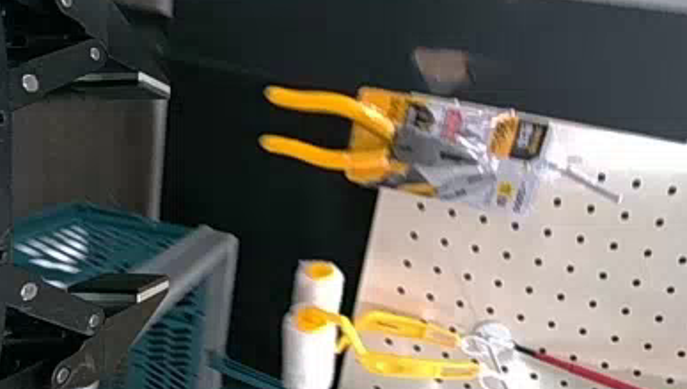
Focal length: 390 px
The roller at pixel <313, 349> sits 30.5 centimetres from the camera.
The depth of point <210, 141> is 44.5 centimetres.
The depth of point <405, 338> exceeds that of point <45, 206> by 7.1 centimetres.
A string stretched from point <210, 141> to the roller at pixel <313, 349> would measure 26.7 centimetres.
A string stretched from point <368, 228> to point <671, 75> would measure 32.2 centimetres.
